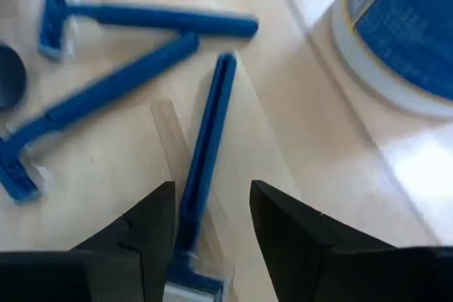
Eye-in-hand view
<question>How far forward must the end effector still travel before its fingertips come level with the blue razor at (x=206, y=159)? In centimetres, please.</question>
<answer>Around 1.7 cm to go.</answer>
